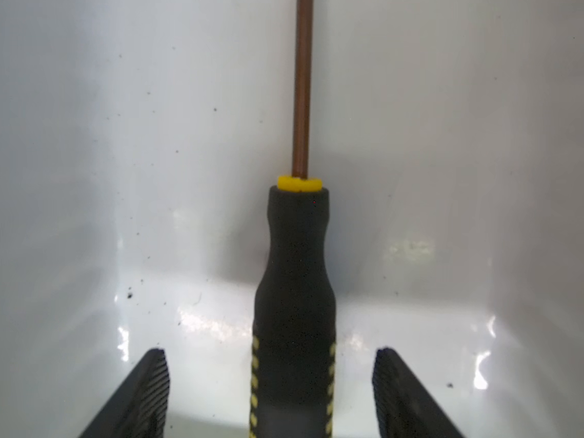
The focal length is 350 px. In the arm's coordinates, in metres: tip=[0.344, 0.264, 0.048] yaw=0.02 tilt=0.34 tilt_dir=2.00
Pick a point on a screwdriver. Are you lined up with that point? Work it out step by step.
Screwdriver: pixel (297, 244)
Spot straight below the gripper: (277, 361)
Gap right in the picture ≈ 0.005 m
Gap up in the picture ≈ 0.029 m
Picture right, in the arm's axes = (cos(yaw), sin(yaw)) = (cos(0.02), sin(0.02)) = (1.000, 0.020)
Picture up, in the arm's axes = (-sin(yaw), cos(yaw)) = (-0.020, 1.000)
Move = gap right × picture right + gap up × picture up = 0.005 × (1.000, 0.020) + 0.029 × (-0.020, 1.000) = (0.004, 0.029) m
Goal = tip + move = (0.344, 0.264) + (0.004, 0.029) = (0.348, 0.293) m
Distance to move = √(0.004² + 0.029²) = 0.029 m
Lined up (within 0.02 m)? 0.029 ≥ 0.02, so no
